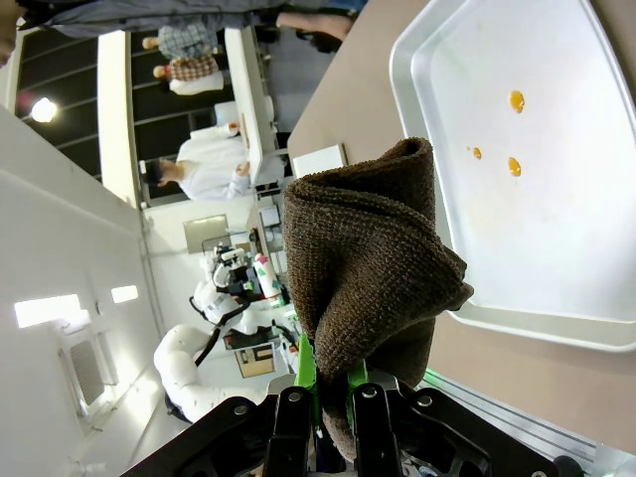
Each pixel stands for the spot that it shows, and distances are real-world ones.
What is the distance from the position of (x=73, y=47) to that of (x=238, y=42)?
199.13 inches

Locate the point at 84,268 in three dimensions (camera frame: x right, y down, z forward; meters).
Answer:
(-2.302, 0.234, 3.065)

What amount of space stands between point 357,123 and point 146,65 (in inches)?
248.57

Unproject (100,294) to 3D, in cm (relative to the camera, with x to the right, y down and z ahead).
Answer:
(-229.0, 52.2, 332.9)

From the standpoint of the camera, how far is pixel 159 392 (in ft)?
13.670

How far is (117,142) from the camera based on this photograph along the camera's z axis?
16.915ft

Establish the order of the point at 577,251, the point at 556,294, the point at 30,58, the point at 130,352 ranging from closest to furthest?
the point at 577,251 < the point at 556,294 < the point at 130,352 < the point at 30,58

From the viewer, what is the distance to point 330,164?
28.45 inches

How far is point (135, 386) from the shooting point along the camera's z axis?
344.6 cm

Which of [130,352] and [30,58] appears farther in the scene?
[30,58]

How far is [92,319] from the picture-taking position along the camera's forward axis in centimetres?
293.2

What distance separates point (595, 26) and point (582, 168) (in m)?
0.115

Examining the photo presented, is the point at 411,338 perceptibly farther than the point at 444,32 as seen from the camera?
No

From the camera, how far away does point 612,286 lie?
8.70 inches

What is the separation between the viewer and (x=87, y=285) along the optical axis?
10.018 ft

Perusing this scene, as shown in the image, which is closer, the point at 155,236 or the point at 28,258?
the point at 28,258

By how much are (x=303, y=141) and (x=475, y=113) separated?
27.75 inches

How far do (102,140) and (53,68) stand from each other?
5.664 feet

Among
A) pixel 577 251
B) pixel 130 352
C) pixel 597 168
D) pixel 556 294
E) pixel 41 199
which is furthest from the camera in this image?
pixel 130 352

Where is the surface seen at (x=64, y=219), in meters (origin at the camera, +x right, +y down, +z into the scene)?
(-2.364, -0.242, 2.791)

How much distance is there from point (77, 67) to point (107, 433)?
18.339 feet

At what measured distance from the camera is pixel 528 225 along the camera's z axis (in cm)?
30.8

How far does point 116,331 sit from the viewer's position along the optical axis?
3464 mm
